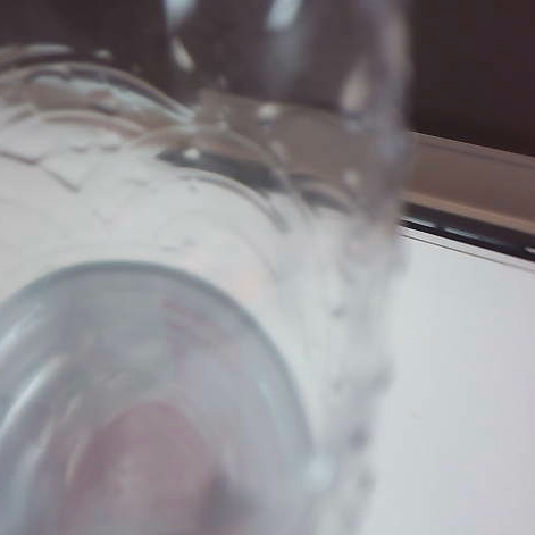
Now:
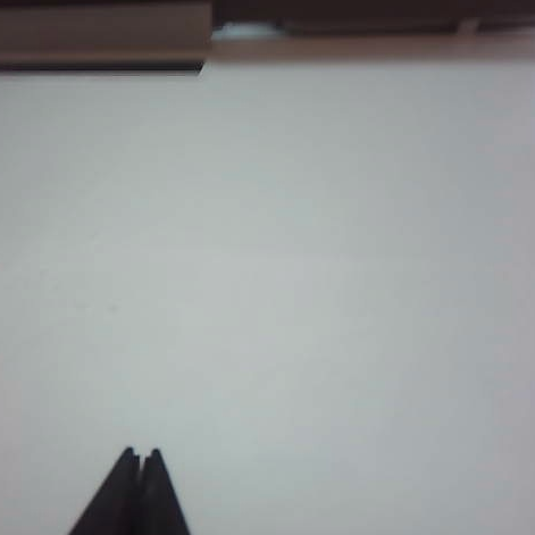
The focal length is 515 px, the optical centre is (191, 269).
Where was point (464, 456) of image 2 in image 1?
out of view
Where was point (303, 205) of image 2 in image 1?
out of view
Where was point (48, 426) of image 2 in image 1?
out of view
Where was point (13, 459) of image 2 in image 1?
out of view
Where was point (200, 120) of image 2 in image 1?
out of view
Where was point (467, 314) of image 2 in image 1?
out of view
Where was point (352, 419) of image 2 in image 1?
out of view
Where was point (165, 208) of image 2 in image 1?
out of view
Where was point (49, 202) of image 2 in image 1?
out of view
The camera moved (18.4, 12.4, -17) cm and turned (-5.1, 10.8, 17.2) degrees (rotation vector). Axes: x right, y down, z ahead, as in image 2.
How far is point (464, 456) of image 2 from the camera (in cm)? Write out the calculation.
Match in image 1: out of view, so can't triangulate
Depth ≈ 22.0 cm
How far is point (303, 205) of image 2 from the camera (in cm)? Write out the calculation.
Match in image 1: out of view, so can't triangulate
Depth ≈ 38.0 cm
